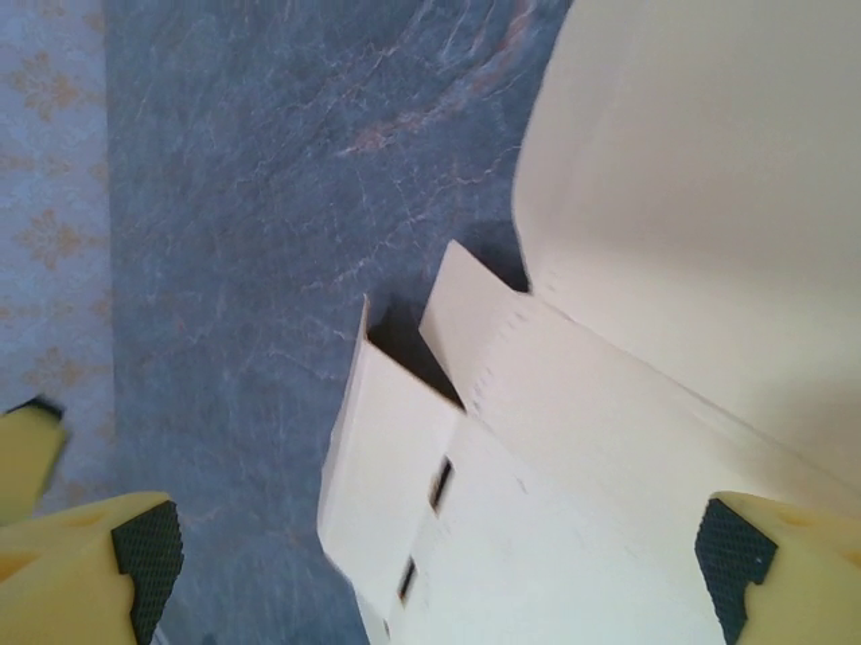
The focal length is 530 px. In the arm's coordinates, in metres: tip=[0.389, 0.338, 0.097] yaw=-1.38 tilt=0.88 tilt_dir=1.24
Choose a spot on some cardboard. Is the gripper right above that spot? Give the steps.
Cardboard: pixel (674, 366)
Spot straight below the gripper: (585, 454)
Offset right in the picture ≈ 0.019 m
Offset up in the picture ≈ 0.023 m
Picture right, in the arm's axes = (cos(yaw), sin(yaw)) = (cos(-1.38), sin(-1.38)) = (0.190, -0.982)
Picture up, in the arm's axes = (-sin(yaw), cos(yaw)) = (0.982, 0.190)
Move = offset right × picture right + offset up × picture up = 0.019 × (0.190, -0.982) + 0.023 × (0.982, 0.190) = (0.026, -0.014) m
Target = tip + move = (0.389, 0.338) + (0.026, -0.014) = (0.415, 0.324) m
Length of the move = √(0.026² + (-0.014)²) = 0.030 m
Lined up (within 0.02 m)? 0.030 ≥ 0.02, so no
